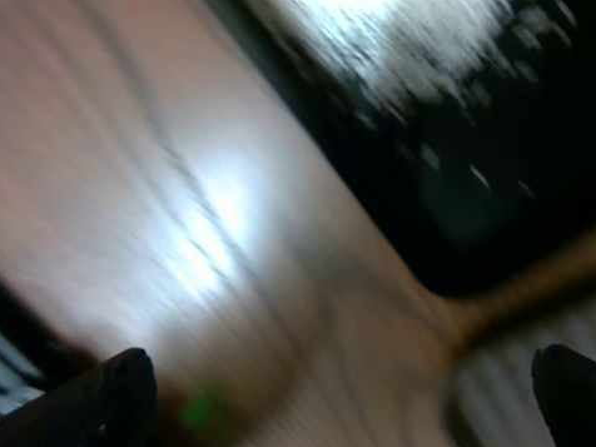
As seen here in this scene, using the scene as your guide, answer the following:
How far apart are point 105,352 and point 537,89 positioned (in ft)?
0.933

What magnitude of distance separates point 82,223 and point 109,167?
0.126 feet

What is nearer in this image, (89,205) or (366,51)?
(366,51)

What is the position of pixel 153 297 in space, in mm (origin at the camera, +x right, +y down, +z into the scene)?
(-84, 43, 247)

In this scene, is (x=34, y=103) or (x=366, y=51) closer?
(x=366, y=51)

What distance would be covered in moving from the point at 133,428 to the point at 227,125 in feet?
0.484

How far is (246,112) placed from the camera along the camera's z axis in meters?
0.204

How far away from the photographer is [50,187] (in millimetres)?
233

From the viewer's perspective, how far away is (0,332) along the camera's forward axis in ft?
0.818

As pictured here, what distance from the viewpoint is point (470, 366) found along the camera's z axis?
23.0 cm

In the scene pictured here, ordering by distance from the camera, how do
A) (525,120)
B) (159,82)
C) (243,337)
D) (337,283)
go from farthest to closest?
1. (243,337)
2. (337,283)
3. (159,82)
4. (525,120)

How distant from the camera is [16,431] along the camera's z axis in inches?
2.61

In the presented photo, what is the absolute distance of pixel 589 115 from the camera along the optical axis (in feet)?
0.583

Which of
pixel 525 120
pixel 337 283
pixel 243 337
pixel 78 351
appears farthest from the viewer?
pixel 78 351

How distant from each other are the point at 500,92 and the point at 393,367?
16.4 cm

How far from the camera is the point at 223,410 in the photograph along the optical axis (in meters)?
0.268

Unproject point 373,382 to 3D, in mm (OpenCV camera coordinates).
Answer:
(47, 98, 245)

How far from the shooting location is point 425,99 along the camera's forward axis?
0.614 feet

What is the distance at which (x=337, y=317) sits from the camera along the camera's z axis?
9.22 inches

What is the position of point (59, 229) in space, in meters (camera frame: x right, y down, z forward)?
(-0.132, 0.004, 0.241)

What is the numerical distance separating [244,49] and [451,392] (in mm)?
222

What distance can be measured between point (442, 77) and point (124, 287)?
20.8 centimetres
